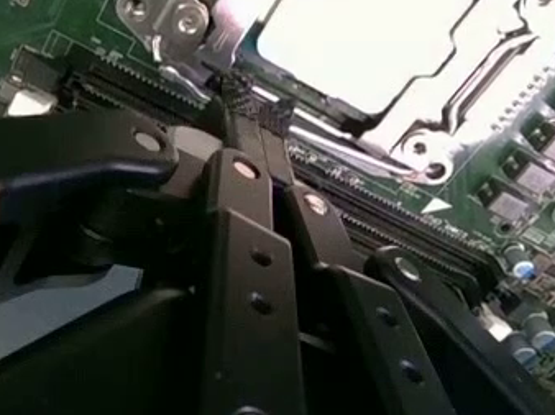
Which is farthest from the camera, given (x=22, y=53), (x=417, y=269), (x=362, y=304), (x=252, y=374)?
(x=22, y=53)

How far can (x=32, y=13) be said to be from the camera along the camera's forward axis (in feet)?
0.497

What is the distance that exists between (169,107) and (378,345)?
98mm

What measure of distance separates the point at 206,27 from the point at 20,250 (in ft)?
0.262

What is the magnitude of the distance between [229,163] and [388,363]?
0.048m

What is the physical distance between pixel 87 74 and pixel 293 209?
2.70 inches

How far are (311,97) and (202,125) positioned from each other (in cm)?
3.2

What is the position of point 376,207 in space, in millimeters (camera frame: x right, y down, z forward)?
(28, 0, 192)

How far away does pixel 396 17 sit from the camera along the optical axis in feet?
0.508

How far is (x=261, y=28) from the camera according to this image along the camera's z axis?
0.155 metres

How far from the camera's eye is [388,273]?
0.118 metres

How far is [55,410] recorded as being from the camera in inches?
2.49

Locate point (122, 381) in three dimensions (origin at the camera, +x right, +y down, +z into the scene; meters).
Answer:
(-0.017, 0.019, 0.071)

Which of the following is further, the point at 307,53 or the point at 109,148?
the point at 307,53

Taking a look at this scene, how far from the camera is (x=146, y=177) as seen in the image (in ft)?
0.348

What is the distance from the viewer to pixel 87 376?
0.227 feet

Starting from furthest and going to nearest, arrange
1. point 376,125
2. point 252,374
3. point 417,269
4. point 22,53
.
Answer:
point 376,125
point 22,53
point 417,269
point 252,374

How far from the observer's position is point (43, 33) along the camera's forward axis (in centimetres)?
15.5

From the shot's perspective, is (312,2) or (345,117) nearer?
(312,2)

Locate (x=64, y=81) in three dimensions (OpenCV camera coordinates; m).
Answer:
(-0.050, -0.030, 0.147)

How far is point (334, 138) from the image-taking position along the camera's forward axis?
0.177 meters

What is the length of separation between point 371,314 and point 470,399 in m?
0.023

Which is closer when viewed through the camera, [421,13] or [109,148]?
[109,148]
